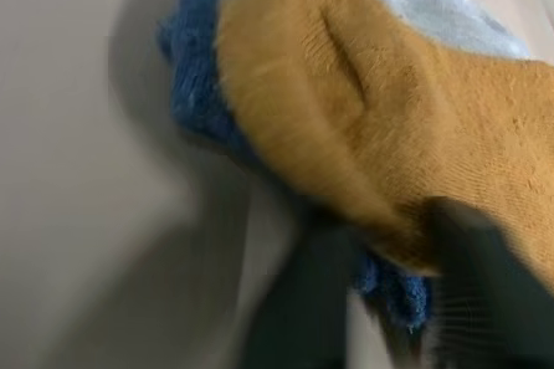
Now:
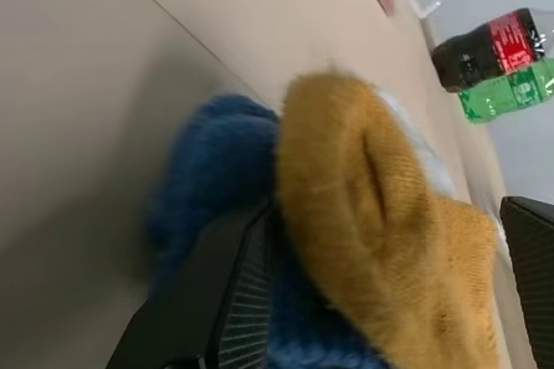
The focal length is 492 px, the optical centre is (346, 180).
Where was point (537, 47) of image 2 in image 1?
out of view
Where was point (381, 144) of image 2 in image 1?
moved
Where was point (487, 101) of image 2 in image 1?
out of view
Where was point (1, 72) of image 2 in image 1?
out of view
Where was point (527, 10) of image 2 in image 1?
out of view
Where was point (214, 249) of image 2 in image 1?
on the gripper
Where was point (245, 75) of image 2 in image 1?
out of view
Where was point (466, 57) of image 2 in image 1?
out of view
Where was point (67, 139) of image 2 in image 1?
out of view
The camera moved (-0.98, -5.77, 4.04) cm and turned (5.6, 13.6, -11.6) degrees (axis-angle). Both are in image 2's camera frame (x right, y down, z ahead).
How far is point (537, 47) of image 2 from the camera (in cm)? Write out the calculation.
Same point in image 1: out of view, so can't triangulate
Depth by eye ~ 51.0 cm
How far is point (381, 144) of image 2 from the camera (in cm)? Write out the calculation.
Same point in image 1: it moved, so can't triangulate
Depth by eye ~ 10.8 cm
